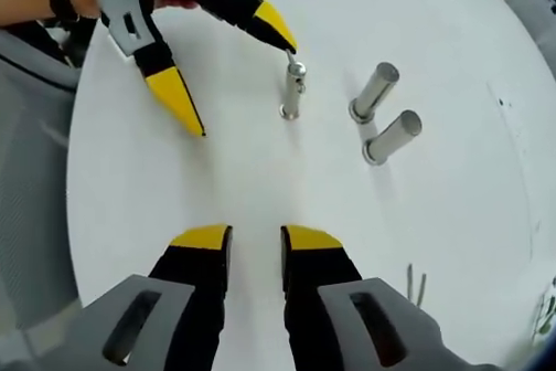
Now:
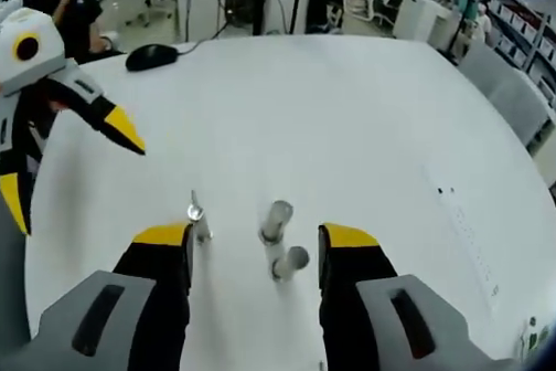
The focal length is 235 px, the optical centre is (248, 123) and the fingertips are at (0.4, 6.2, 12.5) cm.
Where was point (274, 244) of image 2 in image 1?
[365, 123]
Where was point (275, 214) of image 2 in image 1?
[379, 77]
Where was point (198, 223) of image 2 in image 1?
[296, 83]
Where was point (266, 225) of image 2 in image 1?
[361, 96]
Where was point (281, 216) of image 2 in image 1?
[385, 82]
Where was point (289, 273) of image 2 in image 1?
[385, 155]
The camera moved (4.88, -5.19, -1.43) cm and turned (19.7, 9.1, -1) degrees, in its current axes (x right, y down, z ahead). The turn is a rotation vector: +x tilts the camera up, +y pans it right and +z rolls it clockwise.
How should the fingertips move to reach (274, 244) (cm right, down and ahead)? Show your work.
In image 1: (365, 123)
Lens distortion: too large to triangulate
Depth by eye ≈ 21.5 cm
Right of the camera ≈ 2.6 cm
Down from the camera ≈ 12.3 cm
From the fingertips = (right, down, depth) - fingertips = (2.6, 12.3, 21.5) - (0.4, 6.2, 12.5) = (2.2, 6.1, 9.0) cm
Between the fingers? no
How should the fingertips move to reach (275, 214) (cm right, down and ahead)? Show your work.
In image 1: (379, 77)
Lens distortion: too large to triangulate
Depth by eye ≈ 17.7 cm
Right of the camera ≈ 2.2 cm
Down from the camera ≈ 7.3 cm
From the fingertips = (right, down, depth) - fingertips = (2.2, 7.3, 17.7) - (0.4, 6.2, 12.5) = (1.8, 1.1, 5.2) cm
Between the fingers? no
